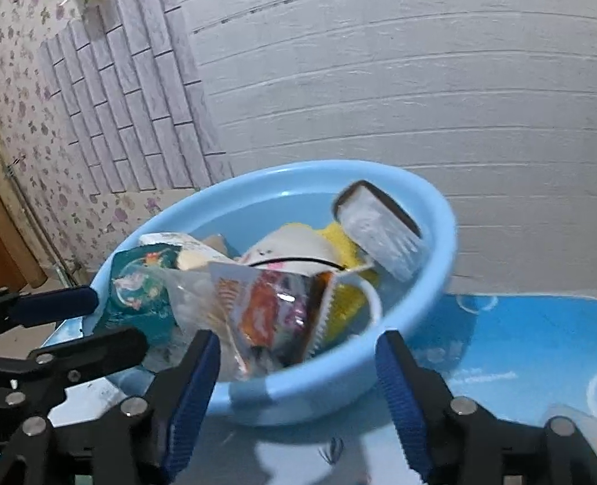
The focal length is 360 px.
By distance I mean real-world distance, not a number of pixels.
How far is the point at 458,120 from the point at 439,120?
0.128 feet

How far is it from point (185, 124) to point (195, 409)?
0.871 metres

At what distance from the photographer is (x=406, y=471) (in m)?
0.164

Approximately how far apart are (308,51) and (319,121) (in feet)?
0.503

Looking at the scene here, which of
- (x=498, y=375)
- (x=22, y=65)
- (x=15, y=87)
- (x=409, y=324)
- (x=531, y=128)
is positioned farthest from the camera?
(x=15, y=87)

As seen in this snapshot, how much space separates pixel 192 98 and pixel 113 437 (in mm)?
854

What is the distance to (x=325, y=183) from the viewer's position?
319 millimetres

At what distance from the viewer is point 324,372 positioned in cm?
12.7

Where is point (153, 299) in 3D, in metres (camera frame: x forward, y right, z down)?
(0.195, -0.085, 0.033)

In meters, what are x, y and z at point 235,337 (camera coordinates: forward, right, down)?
(0.155, -0.029, 0.043)

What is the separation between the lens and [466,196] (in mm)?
707

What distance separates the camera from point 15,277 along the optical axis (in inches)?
66.54

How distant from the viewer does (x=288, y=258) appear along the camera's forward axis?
209mm

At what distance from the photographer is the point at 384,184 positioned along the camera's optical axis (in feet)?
0.901

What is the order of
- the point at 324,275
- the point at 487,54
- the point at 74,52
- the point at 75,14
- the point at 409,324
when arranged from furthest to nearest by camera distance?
the point at 74,52 > the point at 75,14 > the point at 487,54 > the point at 324,275 > the point at 409,324

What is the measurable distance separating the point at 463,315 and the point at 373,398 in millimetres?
99

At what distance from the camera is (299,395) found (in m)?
0.125

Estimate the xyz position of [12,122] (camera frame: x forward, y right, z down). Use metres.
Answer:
(1.070, -1.201, -0.506)

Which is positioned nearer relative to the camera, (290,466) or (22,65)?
(290,466)

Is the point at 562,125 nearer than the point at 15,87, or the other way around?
the point at 562,125

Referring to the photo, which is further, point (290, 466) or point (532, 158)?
point (532, 158)

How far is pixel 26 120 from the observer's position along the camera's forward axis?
1033mm

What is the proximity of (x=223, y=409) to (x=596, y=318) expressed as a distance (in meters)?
0.275
